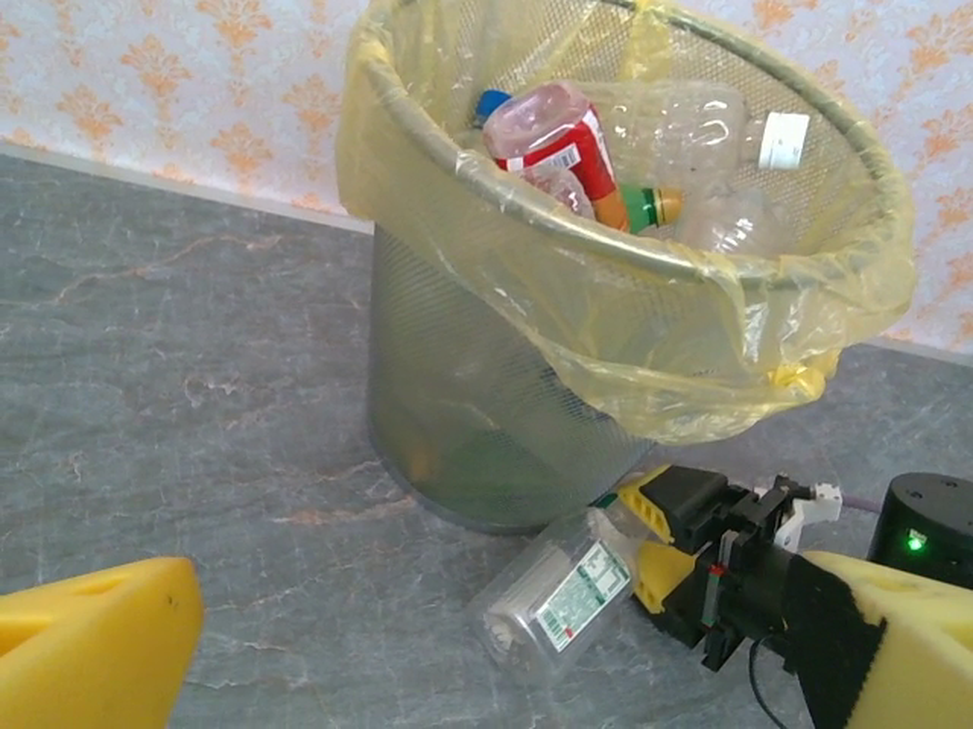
- I need the 3D location of the green-and-white label in the camera's coordinate frame (x right, y down, z forward). What is it in centimetres?
= (7.5, 13.1, 36.9)
- Suppose the camera sits at the origin with axes x right, y down, z forward. Where, in centimetres, is the labelled bottle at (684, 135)?
= (12.5, -13.9, 36.0)
